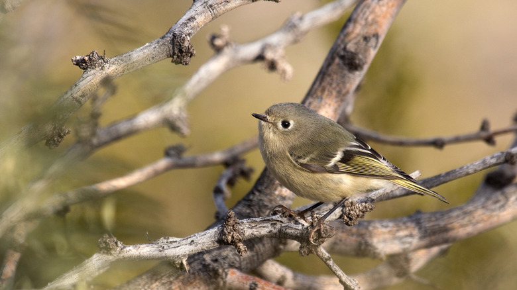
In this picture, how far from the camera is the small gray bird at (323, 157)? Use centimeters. 30 cm
